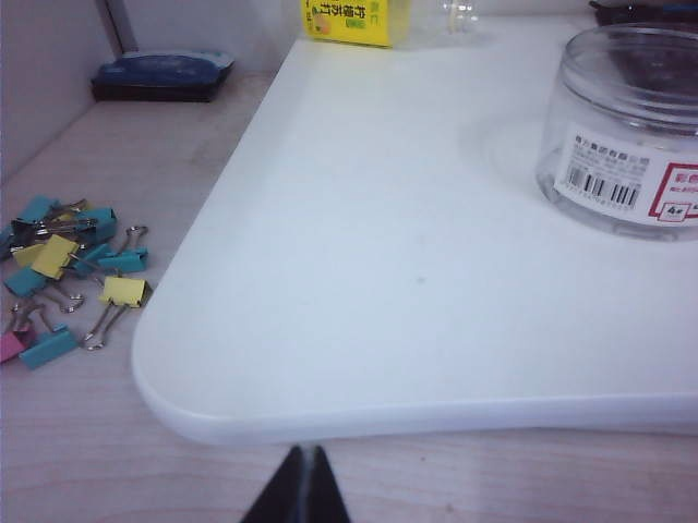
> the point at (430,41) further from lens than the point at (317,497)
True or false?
True.
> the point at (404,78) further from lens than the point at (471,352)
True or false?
True.
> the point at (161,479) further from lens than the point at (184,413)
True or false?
True.
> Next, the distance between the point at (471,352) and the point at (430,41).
About 34.2 centimetres.
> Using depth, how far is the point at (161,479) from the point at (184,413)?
Estimated: 6.2 centimetres.
